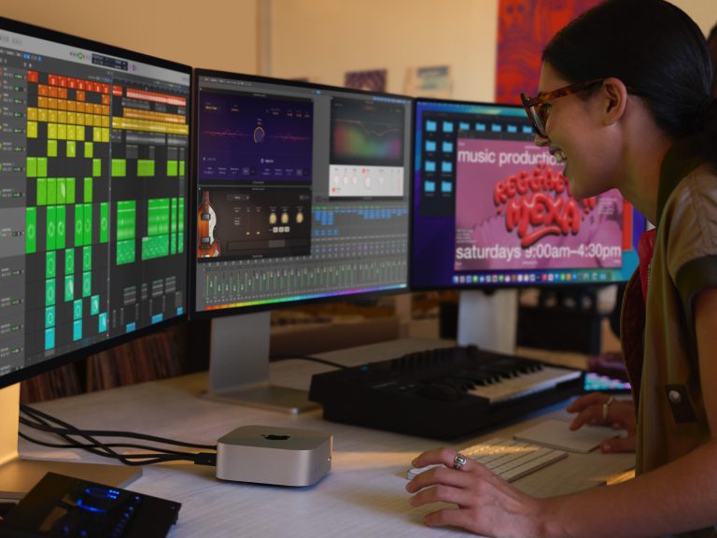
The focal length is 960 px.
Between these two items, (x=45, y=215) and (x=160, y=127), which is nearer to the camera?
(x=45, y=215)

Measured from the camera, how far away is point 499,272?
6.47 ft

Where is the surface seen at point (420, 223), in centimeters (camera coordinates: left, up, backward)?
(-12, 9, -189)

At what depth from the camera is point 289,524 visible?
106 cm

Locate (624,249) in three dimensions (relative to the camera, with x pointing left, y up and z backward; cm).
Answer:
(-57, 4, -206)

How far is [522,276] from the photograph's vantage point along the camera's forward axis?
78.5 inches

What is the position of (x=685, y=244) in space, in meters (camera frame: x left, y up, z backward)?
(-0.33, 0.03, -0.97)

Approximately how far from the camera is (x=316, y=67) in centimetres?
530

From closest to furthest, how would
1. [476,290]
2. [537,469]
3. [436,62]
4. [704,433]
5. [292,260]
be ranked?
[704,433] < [537,469] < [292,260] < [476,290] < [436,62]

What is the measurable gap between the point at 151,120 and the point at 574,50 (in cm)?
59

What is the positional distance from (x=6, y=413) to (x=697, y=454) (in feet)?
2.67

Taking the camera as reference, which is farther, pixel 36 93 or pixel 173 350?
pixel 173 350

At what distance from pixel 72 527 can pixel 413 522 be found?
37 cm

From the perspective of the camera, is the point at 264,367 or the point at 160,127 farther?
the point at 264,367

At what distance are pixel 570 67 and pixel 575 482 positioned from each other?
0.54 metres

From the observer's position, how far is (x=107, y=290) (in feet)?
4.10

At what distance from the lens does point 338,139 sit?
5.70 ft

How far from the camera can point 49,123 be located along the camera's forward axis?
1.09 m

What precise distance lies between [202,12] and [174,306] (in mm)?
3386

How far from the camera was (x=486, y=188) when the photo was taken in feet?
6.38

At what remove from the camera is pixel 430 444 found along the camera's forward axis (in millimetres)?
1415

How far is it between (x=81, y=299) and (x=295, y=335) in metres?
1.05

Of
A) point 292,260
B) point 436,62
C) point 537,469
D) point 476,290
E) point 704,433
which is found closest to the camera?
point 704,433
